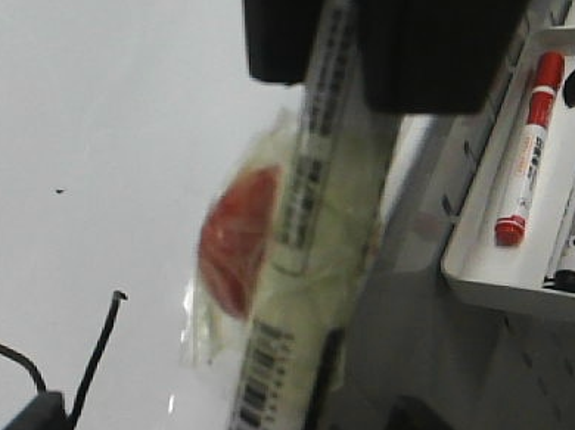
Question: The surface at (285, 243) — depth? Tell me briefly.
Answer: The depth is 10.4 centimeters.

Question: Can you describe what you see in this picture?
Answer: My dark gripper is holding a blurry clear plastic package with something red and something pale green inside, in front of a white surface, with markers in a white tray at the right.

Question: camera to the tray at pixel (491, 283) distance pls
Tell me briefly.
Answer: Estimated at 38.9 centimeters.

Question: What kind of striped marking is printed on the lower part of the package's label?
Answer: A black barcode

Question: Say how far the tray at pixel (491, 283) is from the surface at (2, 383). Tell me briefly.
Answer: 26.4 centimeters

